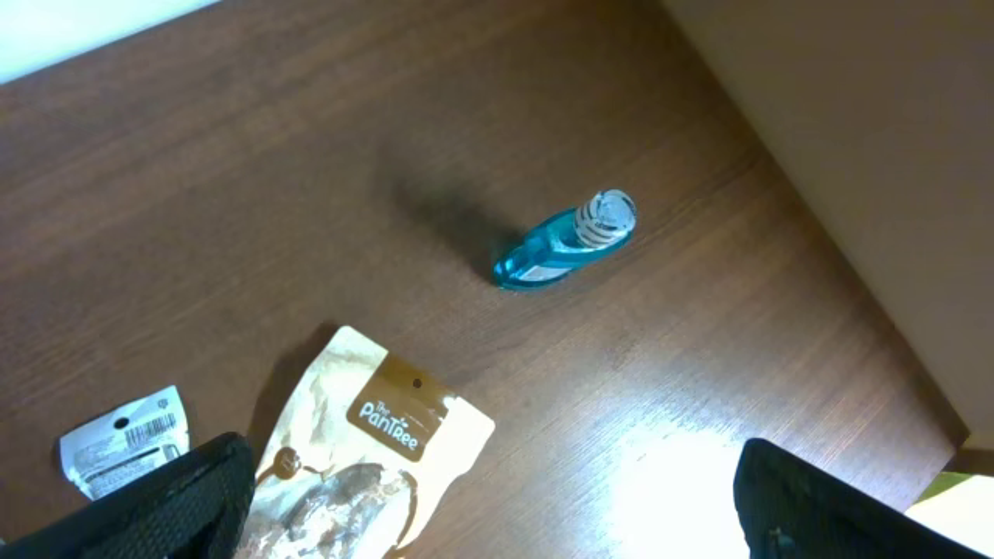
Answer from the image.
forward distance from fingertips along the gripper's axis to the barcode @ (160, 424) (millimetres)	223
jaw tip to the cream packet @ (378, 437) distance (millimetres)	317
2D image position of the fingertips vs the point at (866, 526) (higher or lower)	higher
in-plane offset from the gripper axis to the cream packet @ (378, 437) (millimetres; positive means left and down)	(89, 201)
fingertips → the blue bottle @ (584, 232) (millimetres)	250
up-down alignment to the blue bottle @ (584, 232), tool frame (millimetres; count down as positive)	38
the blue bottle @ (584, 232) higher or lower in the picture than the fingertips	higher
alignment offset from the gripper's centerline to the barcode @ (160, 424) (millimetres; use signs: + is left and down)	(251, 185)
